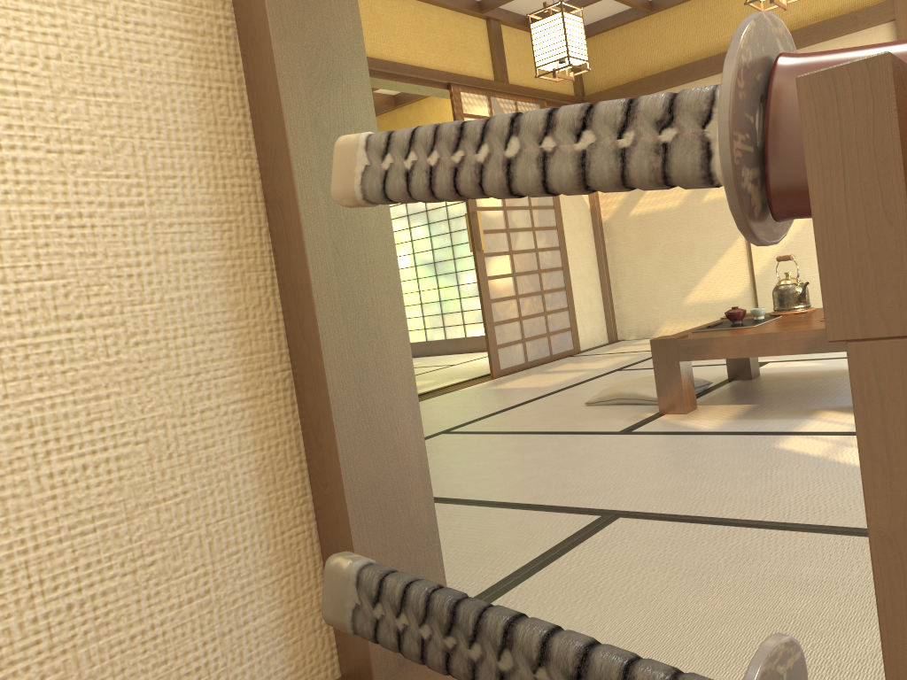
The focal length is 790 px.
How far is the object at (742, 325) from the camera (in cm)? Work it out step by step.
Edges: (691, 331), (781, 316)
Real size ≈ 44.1 cm
Size in the image = √((781 - 691)² + (331 - 316)²) = 91 px
Depth = focal length × real size / size in the image = 790 × 44.1 / 91 = 382.8 cm
